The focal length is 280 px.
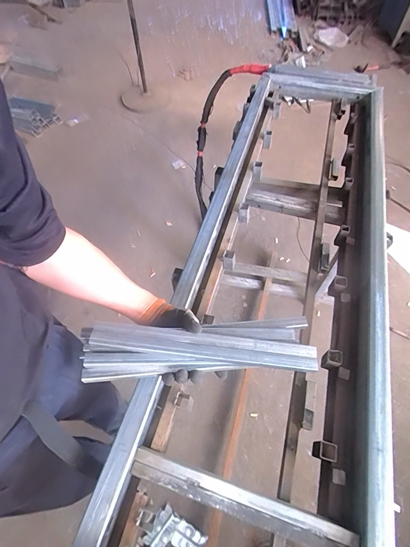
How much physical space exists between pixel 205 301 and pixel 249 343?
21.6 centimetres

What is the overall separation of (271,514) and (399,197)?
2.489 metres

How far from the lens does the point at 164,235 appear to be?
1868 mm

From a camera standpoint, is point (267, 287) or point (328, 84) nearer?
point (328, 84)

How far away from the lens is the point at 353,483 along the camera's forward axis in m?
0.472

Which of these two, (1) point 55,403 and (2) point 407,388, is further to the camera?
(2) point 407,388

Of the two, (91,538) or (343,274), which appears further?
(343,274)

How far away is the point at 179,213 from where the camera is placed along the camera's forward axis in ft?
6.471

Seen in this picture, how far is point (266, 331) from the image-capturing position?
50.4 cm

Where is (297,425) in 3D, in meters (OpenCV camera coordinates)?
(0.172, 0.283, 0.528)

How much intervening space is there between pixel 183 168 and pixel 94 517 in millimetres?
2175

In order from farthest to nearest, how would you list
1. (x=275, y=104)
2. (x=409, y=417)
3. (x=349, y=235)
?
(x=409, y=417) → (x=275, y=104) → (x=349, y=235)

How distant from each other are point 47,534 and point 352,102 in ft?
6.656

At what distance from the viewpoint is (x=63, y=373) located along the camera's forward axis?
510 millimetres

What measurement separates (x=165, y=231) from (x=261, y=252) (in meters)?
0.648

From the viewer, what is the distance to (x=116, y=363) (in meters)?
0.467

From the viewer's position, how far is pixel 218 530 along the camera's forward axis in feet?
3.471

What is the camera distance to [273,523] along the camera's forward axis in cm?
43.7

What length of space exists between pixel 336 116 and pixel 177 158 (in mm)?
1503

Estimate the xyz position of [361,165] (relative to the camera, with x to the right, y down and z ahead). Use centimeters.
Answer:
(49.4, -34.2, 89.8)

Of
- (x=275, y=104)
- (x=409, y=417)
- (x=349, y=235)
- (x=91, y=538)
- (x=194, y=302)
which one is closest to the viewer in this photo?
(x=91, y=538)

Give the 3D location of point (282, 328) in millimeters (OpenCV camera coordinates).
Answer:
(138, 98, 506)

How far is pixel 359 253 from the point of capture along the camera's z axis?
2.344 feet
